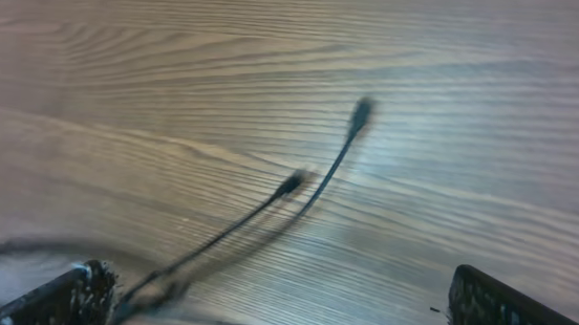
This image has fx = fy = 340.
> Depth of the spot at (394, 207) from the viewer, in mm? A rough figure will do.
about 310 millimeters
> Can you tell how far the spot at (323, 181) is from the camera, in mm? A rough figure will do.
about 329 millimeters
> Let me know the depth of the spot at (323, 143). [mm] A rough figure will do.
about 331 millimeters
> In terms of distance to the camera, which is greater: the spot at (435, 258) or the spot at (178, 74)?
the spot at (178, 74)
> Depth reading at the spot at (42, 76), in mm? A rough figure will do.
about 434 millimeters
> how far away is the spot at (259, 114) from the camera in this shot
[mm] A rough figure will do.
about 350 millimeters
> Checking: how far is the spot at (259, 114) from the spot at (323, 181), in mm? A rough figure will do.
about 95 millimeters
